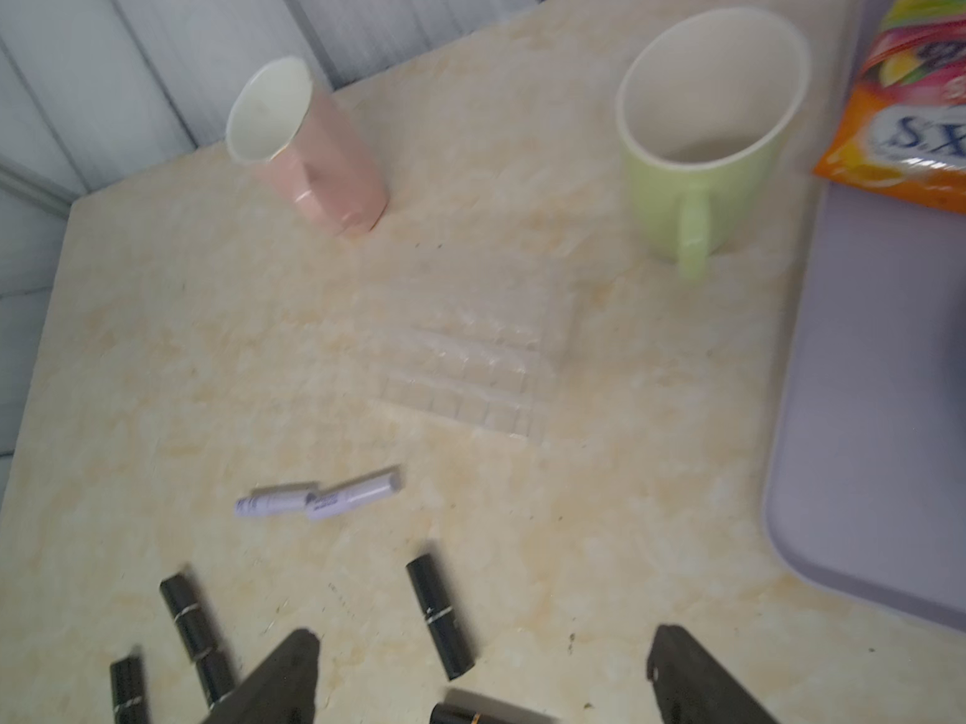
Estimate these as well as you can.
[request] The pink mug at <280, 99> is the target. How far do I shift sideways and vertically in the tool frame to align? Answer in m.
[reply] 0.163 meters left / 0.137 meters up
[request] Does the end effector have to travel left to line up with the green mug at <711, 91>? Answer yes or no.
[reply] No
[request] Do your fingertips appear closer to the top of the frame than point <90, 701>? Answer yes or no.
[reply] Yes
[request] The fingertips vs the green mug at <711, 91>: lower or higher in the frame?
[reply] Lower
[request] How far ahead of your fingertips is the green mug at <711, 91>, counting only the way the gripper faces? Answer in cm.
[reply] 21.8 centimeters
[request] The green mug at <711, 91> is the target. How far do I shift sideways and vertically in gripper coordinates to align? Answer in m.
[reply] 0.125 meters right / 0.126 meters up
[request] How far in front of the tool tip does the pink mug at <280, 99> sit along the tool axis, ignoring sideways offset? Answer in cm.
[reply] 32.8 centimeters
